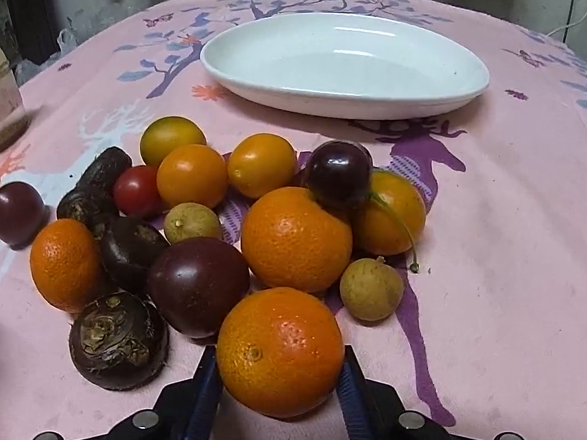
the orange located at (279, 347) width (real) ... 4.1cm
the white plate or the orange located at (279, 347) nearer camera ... The orange
